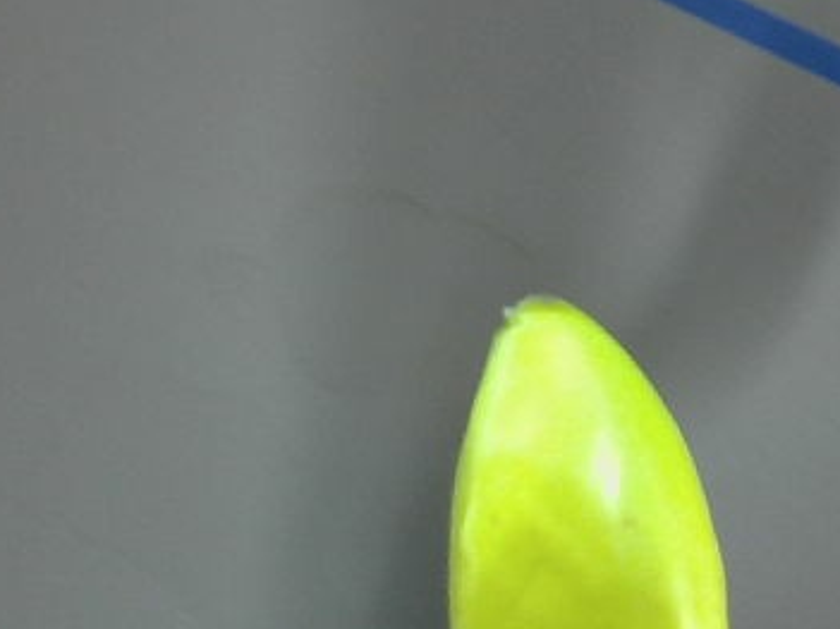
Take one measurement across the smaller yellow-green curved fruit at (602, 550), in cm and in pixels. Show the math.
True size ≈ 3.6 cm
Opposite edges: (453, 556), (717, 546)
Apparent size = √((717 − 453)² + (556 − 546)²) = 264 px
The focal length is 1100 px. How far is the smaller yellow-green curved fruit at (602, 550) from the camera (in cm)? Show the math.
Distance = focal length × true size ÷ apparent size = 1100 × 3.6 ÷ 264 = 15.0 cm
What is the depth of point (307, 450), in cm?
37.2
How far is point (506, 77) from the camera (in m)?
0.34
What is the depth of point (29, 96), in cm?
36.5
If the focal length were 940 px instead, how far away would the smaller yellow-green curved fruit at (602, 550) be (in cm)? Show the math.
Distance = focal length × true size ÷ apparent size = 940 × 3.6 ÷ 264 = 12.8 cm
